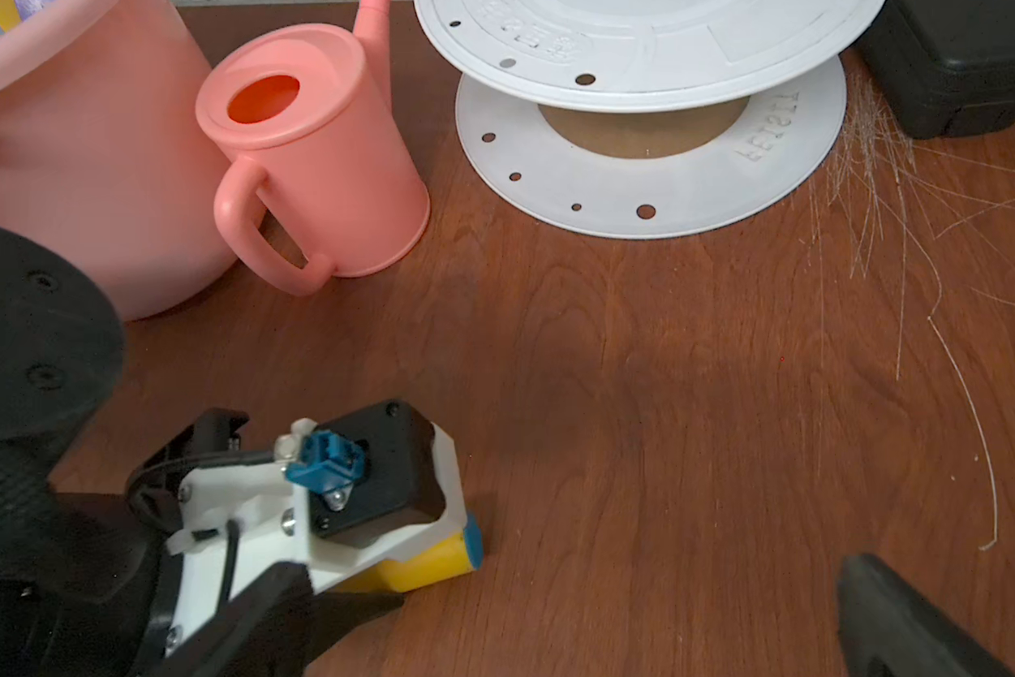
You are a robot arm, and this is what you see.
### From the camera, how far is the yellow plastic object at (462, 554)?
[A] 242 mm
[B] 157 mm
[A]

